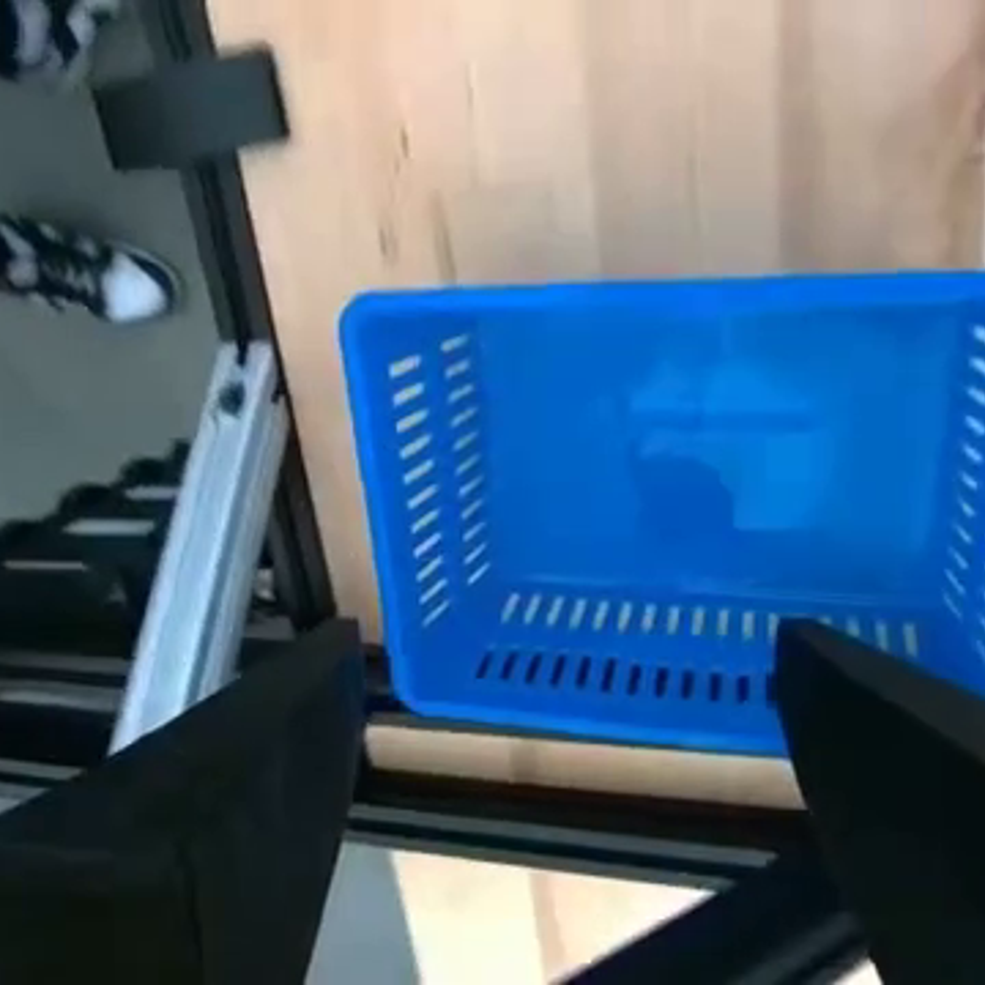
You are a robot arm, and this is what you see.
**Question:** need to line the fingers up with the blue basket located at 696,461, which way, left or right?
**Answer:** right

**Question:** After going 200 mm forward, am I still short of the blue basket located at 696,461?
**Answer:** no

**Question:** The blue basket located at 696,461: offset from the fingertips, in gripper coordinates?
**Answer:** right: 45 mm, down: 22 mm, forward: 143 mm

